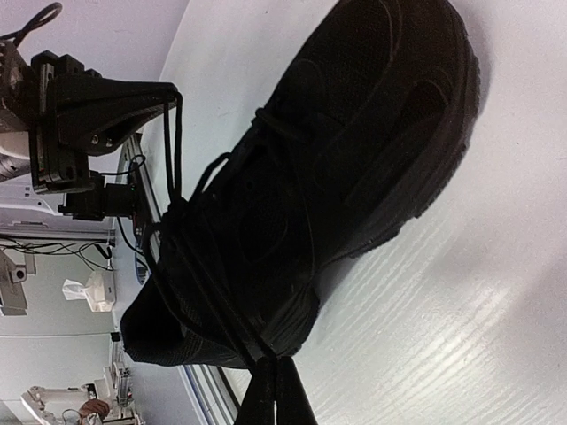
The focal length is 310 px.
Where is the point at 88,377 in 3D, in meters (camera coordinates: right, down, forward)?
(-1.195, 1.041, 1.483)

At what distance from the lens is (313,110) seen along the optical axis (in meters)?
0.120

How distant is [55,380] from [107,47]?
6.299 ft

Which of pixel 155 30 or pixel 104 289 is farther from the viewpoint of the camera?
pixel 104 289

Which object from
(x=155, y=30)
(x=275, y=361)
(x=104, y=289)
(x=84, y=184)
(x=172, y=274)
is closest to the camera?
(x=275, y=361)

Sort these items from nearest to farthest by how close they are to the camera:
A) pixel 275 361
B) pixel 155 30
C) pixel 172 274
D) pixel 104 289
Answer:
pixel 275 361, pixel 172 274, pixel 155 30, pixel 104 289

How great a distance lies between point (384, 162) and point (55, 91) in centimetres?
19.5

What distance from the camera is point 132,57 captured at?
52.2 cm

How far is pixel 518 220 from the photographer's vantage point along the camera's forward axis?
0.106 metres

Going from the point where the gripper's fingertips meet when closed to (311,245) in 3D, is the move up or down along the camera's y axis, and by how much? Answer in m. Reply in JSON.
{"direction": "up", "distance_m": 0.037}

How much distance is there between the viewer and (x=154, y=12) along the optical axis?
1.577ft

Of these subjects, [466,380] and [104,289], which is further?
[104,289]

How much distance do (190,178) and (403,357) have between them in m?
0.323

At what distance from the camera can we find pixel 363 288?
17.2 cm

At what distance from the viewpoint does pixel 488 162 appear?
0.388 ft

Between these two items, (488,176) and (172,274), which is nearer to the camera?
(488,176)

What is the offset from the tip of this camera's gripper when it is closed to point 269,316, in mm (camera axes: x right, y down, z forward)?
(-6, 0, 53)

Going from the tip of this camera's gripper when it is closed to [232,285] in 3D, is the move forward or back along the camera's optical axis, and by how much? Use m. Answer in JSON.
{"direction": "forward", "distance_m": 0.049}

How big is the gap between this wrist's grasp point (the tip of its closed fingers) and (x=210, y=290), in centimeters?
5.3

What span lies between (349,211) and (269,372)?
0.216ft

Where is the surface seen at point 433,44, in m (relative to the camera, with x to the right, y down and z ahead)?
(0.061, -0.066, 0.096)

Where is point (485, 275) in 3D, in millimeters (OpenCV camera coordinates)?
(96, 29, 117)

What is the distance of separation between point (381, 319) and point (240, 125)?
0.218 meters

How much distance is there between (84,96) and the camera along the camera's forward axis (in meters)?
0.158

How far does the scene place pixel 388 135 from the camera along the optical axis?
106 mm

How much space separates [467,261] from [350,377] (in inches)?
4.13

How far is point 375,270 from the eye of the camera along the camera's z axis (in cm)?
16.6
